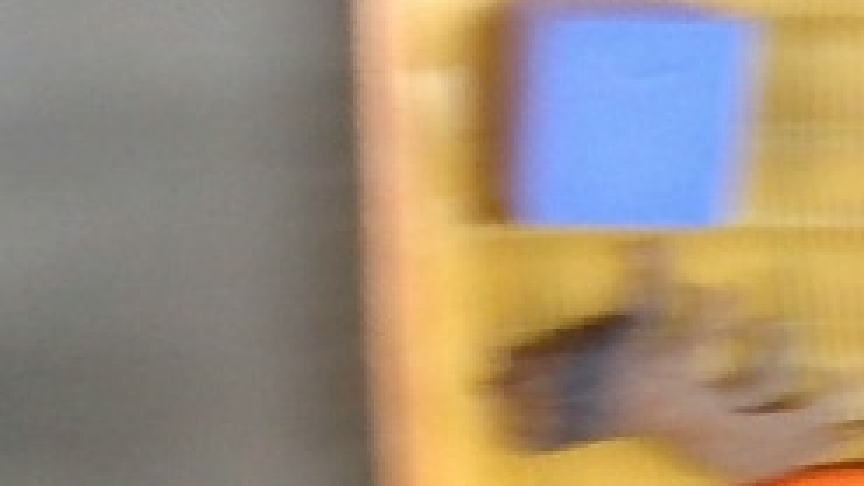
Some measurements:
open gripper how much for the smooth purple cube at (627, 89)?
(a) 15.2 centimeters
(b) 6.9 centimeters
b
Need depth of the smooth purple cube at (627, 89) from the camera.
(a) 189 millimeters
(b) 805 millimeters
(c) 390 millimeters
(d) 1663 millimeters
c
